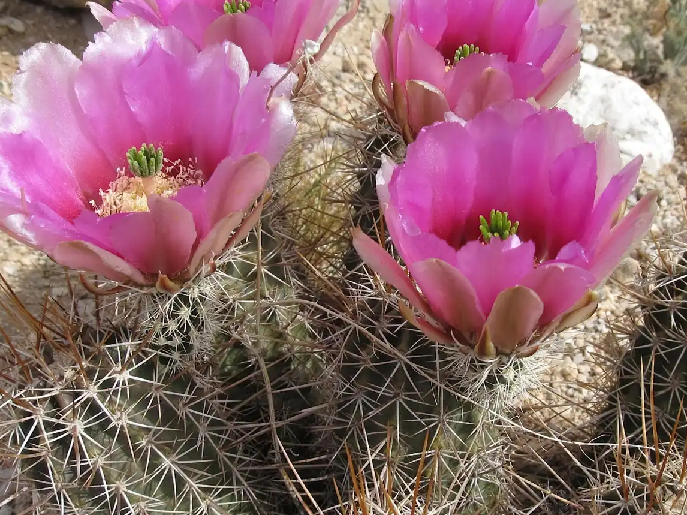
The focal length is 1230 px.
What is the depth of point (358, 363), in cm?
30.2
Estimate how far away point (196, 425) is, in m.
0.308
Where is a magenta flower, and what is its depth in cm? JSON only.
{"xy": [130, 154], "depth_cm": 27.0}
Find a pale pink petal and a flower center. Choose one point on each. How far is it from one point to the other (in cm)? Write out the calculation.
Pale pink petal: at (155, 237), depth: about 24.8 cm
Flower center: at (145, 181), depth: about 27.4 cm
Gap in the image plane: about 1.5 cm
Depth gap = 27.4 - 24.8 = 2.6 cm
Distance = sqrt(gap in the image plane^2 + depth gap^2) = sqrt(1.5^2 + 2.6^2) = 3.0 cm
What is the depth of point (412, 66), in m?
0.279
